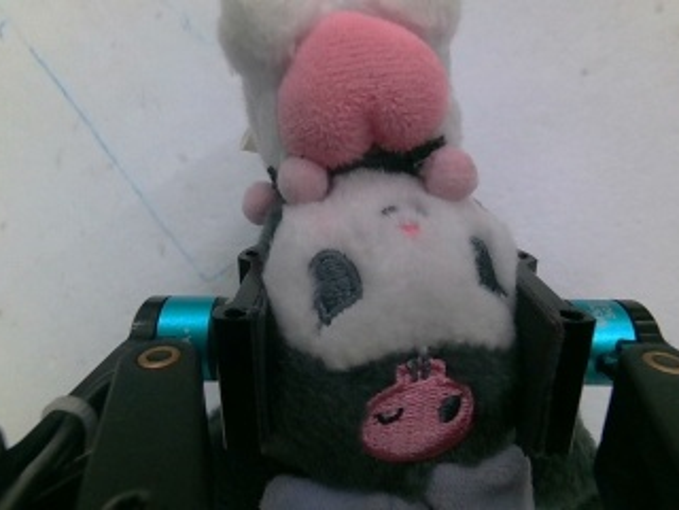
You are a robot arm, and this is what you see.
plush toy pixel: (387,287)
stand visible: no
